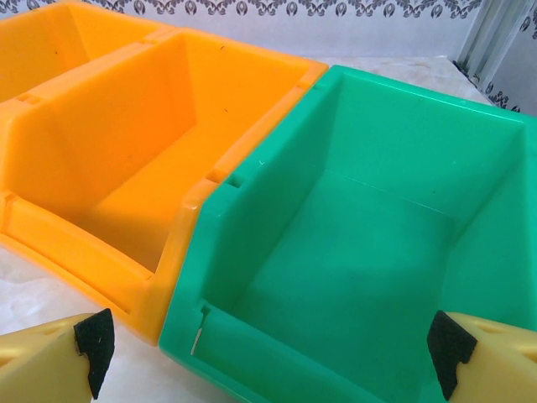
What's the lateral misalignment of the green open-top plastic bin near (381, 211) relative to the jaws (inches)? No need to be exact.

right by 3 inches

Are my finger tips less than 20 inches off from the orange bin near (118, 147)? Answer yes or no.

yes

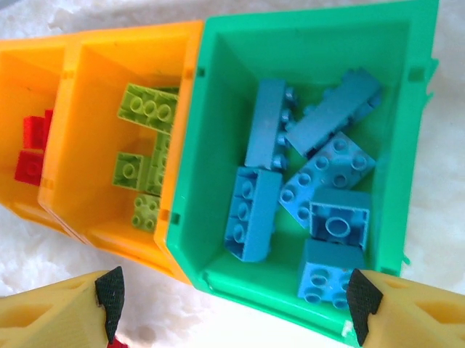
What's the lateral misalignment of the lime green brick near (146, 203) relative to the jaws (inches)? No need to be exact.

left by 3 inches

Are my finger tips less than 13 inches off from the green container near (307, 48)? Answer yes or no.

yes

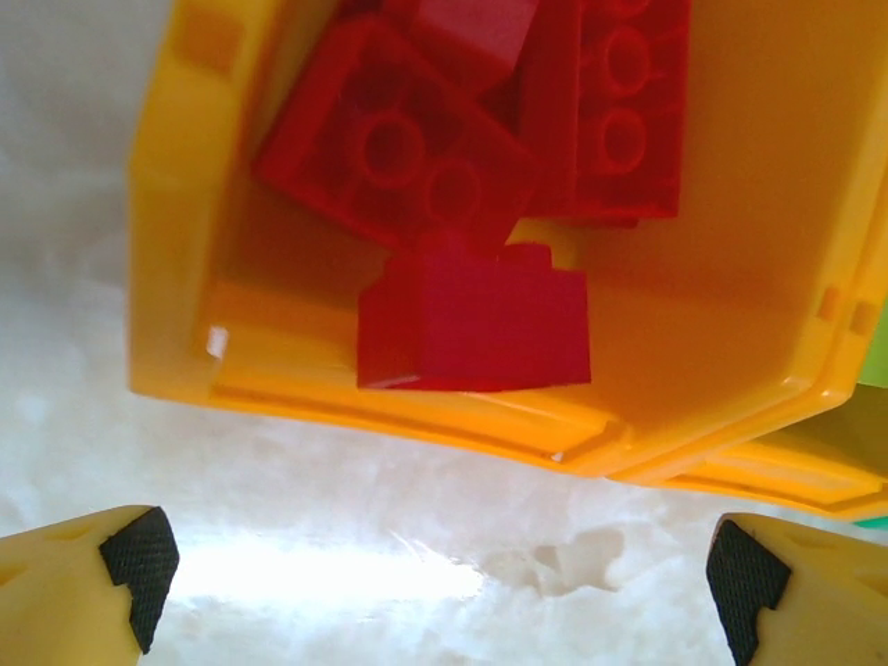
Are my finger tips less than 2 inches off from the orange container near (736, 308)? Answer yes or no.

no

